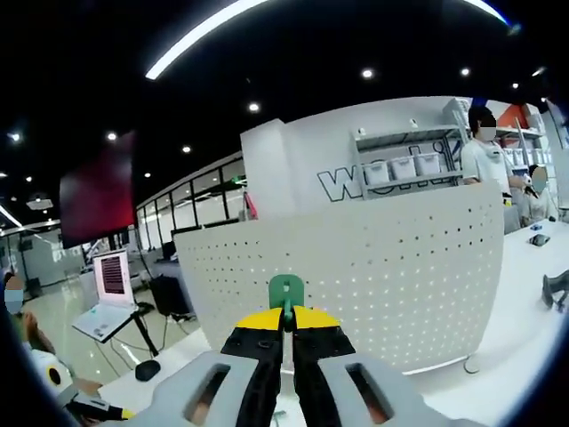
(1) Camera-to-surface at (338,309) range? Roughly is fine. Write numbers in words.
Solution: Twenty-eight centimetres
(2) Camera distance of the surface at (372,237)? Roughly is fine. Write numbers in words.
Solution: Twenty-five centimetres
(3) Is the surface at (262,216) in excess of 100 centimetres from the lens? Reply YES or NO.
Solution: YES
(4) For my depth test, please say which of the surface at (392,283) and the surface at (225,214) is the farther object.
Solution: The surface at (225,214)
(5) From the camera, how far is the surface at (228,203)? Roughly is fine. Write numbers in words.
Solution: Three hundred eighty-four centimetres
